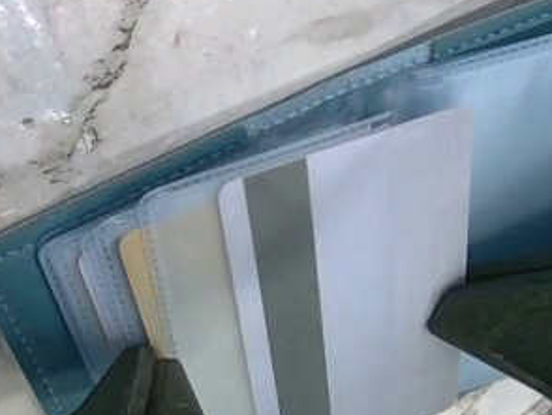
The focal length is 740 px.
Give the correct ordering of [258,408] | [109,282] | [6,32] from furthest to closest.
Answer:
[258,408] → [109,282] → [6,32]

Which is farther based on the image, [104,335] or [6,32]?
[104,335]

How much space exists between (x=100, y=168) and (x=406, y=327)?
0.083 m

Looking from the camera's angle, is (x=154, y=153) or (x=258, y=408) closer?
(x=154, y=153)

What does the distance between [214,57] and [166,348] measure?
0.058 m

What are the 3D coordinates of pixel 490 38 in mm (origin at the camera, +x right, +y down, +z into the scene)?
(43, -34, 159)

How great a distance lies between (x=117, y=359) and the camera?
0.445 ft

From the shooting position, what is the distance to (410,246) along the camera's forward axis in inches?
6.44

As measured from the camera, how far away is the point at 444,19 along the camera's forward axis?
16.2 centimetres

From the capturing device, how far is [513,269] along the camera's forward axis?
171 millimetres

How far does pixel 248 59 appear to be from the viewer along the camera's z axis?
0.140 meters

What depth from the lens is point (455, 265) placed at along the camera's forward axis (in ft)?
0.562

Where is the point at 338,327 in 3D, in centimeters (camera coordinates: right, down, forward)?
(1.4, 2.7, 16.6)

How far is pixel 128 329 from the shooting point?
14.2cm

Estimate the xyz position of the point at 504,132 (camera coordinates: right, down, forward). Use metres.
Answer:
(0.047, -0.015, 0.162)

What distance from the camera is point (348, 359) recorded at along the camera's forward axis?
0.563 ft

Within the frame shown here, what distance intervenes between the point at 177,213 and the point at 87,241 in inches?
0.68

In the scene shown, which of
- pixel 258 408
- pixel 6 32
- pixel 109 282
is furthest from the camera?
pixel 258 408

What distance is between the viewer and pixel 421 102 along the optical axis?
0.505ft

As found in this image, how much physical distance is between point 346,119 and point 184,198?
38 millimetres

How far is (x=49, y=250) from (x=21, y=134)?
2.1cm

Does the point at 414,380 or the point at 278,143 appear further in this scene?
the point at 414,380

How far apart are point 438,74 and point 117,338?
8.2 cm
